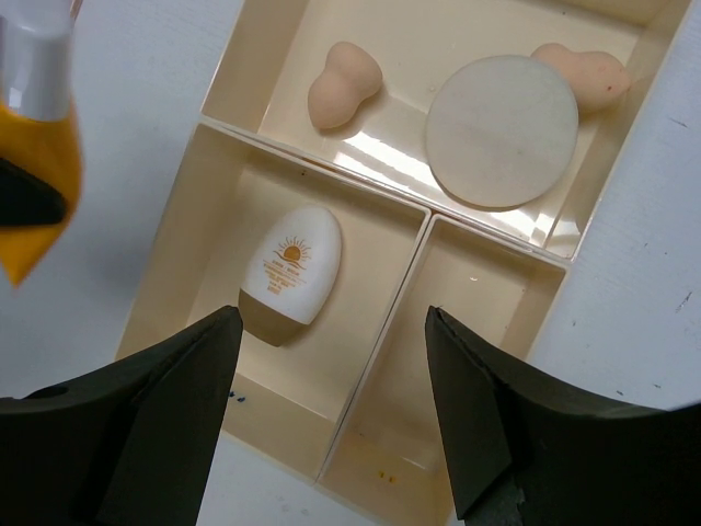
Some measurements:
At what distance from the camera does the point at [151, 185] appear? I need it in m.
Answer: In this image, the depth of the point at [151, 185] is roughly 0.339 m.
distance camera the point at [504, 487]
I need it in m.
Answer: The point at [504, 487] has a depth from the camera of 0.077 m.
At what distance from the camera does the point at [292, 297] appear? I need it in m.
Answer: The camera sees the point at [292, 297] at a depth of 0.285 m.
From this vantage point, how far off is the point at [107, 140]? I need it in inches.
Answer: The distance between the lens and the point at [107, 140] is 13.7 in.
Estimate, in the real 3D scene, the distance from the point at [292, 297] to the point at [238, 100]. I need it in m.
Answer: The point at [292, 297] and the point at [238, 100] are 0.133 m apart.
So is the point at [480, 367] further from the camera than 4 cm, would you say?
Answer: Yes
